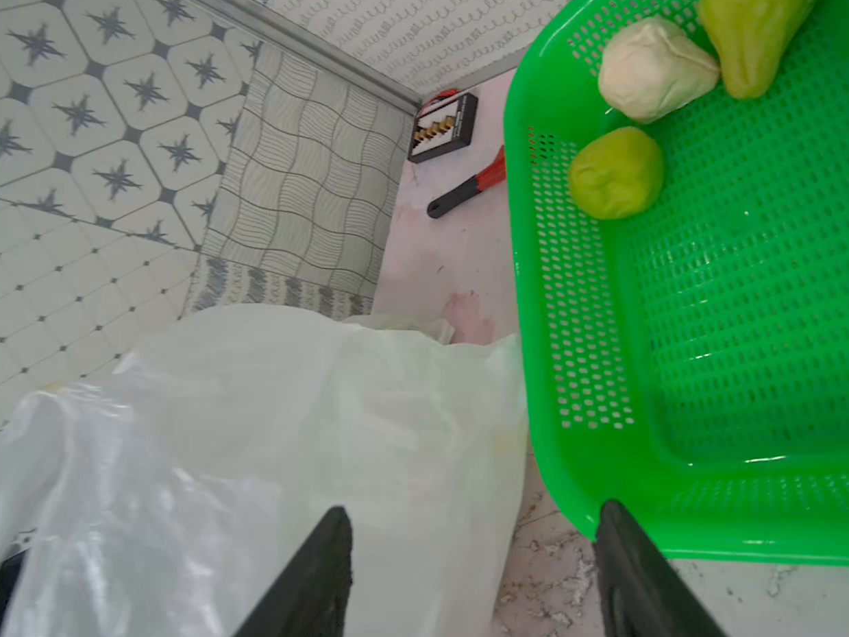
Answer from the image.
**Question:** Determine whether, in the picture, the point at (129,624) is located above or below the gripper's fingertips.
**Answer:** The point at (129,624) appears below the gripper's fingertips in the picture.

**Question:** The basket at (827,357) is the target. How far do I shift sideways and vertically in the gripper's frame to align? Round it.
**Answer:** It's 0.21 m right and 0.08 m down.

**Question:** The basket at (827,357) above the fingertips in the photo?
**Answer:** Yes.

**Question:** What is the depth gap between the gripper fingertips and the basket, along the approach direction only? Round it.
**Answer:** Roughly 0.16 m.

